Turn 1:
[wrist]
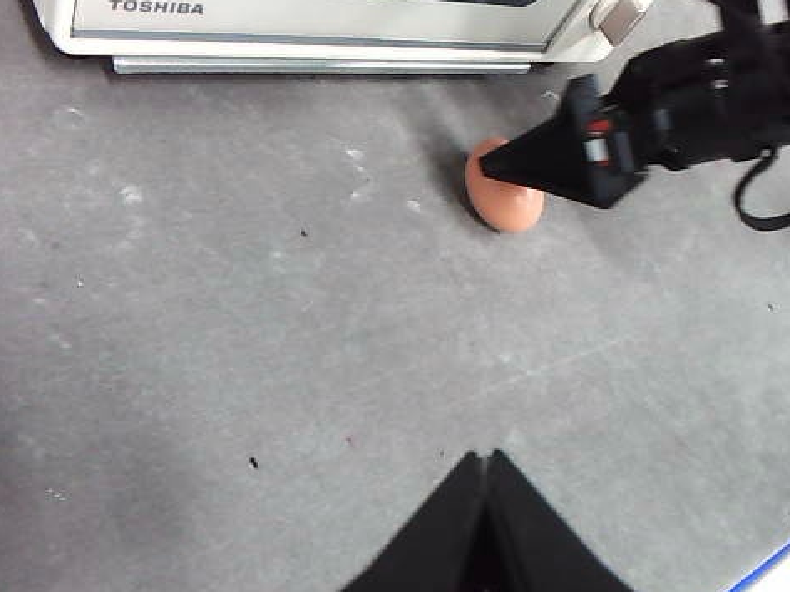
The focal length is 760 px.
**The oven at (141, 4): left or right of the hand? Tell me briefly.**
Going by the photo, left.

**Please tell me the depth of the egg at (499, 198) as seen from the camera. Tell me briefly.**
Around 17.2 inches.

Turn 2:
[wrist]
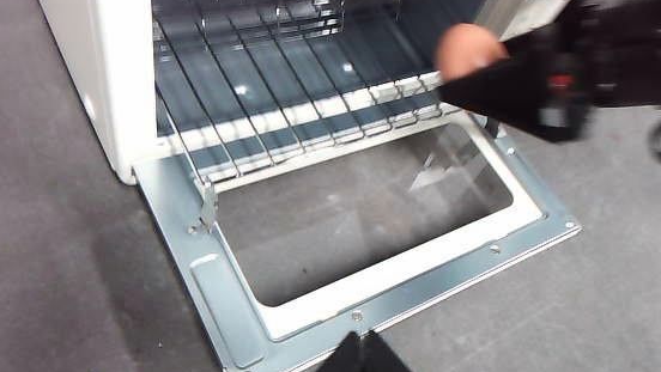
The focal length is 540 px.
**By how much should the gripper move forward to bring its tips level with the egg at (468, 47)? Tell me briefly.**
About 9.9 inches along the axis.

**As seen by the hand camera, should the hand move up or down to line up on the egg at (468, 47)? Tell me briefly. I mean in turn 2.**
Needs to go up.

